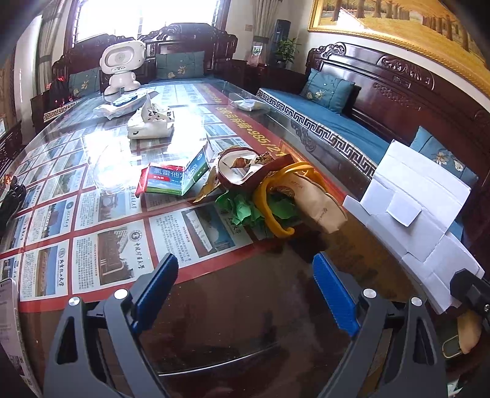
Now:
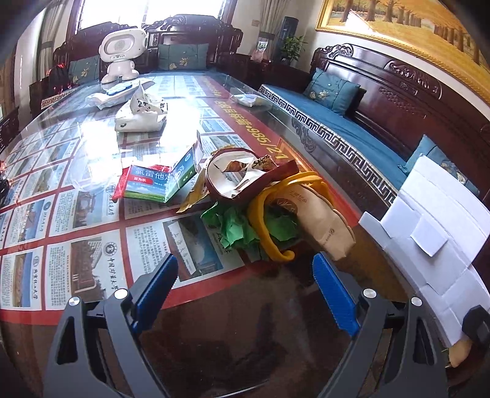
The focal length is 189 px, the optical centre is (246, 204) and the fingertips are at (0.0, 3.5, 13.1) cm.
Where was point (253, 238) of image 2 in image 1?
[259, 216]
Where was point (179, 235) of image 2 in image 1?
[196, 221]
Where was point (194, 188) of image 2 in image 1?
[206, 182]
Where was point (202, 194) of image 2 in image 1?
[214, 185]
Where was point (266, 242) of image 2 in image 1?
[270, 221]
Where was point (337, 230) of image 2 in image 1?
[330, 210]
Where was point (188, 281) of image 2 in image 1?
[205, 257]
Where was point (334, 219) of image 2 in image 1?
[327, 201]
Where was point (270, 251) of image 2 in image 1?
[274, 228]
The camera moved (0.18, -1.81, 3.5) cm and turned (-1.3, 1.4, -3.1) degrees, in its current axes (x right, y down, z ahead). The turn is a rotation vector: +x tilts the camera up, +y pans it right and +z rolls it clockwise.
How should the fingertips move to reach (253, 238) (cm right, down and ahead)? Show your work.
Match in image 1: (259, 216)
Lens distortion: small
Corrected for the turn = (259, 216) rotated by (1.3, -1.4, 3.1) degrees = (254, 212)
Shift in y = 212 - 238 = -26 px
Pixels from centre = 212 - 204 = 8 px
Depth = (focal length * move down - pixels from centre * move ahead) / shift = (189 * (-1.81) - 8 * 3.5) / (-26) = (-342.09 - 28) / (-26) = -370.09 / (-26) = 14.2 cm
Right of the camera = (x - centre x) * depth / focal length = (253 - 246) * 14.2 / 189 = 0.5 cm
Down from the camera = (y - centre y) * depth / focal length = (238 - 204) * 14.2 / 189 = 2.6 cm
From the fingertips = (right, down, depth) - fingertips = (0.5, 2.6, 14.2) - (0.0, 3.5, 13.1) = (0.5, -0.9, 1.1) cm
Between the fingers? maybe
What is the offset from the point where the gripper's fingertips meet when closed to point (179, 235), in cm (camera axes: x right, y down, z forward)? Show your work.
Match in image 1: (196, 221)
Lens distortion: small
Corrected for the turn = (196, 221) rotated by (1.3, -1.4, 3.1) degrees = (190, 214)
Shift in y = 214 - 235 = -21 px
Pixels from centre = 214 - 204 = 10 px
Depth = (focal length * move down - pixels from centre * move ahead) / shift = (189 * (-1.81) - 10 * 3.5) / (-21) = (-342.09 - 35) / (-21) = -377.09 / (-21) = 18.0 cm
Right of the camera ~ -6.7 cm
Down from the camera ~ 3.1 cm
From the fingertips = (right, down, depth) - fingertips = (-6.7, 3.1, 18.0) - (0.0, 3.5, 13.1) = (-6.7, -0.4, 4.9) cm
Between the fingers? no
